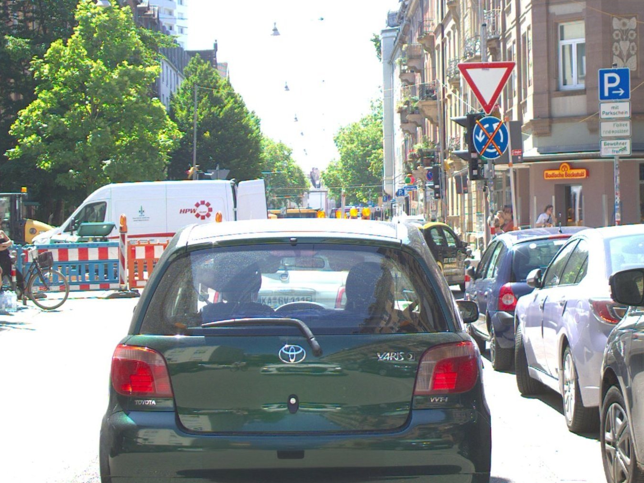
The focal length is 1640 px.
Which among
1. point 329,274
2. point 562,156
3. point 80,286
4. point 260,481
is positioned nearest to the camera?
point 260,481

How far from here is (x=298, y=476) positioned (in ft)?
21.3

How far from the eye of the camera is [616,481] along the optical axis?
8.99 m

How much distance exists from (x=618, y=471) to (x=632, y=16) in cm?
3989

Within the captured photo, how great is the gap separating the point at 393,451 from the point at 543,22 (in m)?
43.8

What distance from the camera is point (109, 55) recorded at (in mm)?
54383

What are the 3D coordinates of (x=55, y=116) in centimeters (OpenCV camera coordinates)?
(-859, -400, 5300)

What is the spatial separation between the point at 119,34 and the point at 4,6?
6.64 metres

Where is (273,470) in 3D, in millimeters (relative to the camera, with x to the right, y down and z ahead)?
(-190, 898, 6489)

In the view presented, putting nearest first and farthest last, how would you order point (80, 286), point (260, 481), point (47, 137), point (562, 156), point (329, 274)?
point (260, 481), point (329, 274), point (80, 286), point (562, 156), point (47, 137)

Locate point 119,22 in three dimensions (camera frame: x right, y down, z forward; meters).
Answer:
(-6.63, -7.12, 53.78)

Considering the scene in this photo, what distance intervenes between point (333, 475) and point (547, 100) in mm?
43477

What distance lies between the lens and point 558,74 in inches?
1924

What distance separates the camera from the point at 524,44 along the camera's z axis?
5606 cm

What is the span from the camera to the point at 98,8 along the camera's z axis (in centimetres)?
5476

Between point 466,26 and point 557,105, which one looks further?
point 466,26

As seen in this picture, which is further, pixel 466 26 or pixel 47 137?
pixel 466 26

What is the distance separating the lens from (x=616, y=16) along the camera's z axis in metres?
47.3

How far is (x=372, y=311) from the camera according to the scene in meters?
7.66

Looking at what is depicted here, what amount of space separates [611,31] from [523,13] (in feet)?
28.8

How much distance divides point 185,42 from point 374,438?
56.5 metres

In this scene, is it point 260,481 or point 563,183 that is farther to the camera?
point 563,183

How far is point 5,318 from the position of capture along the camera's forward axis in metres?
27.3
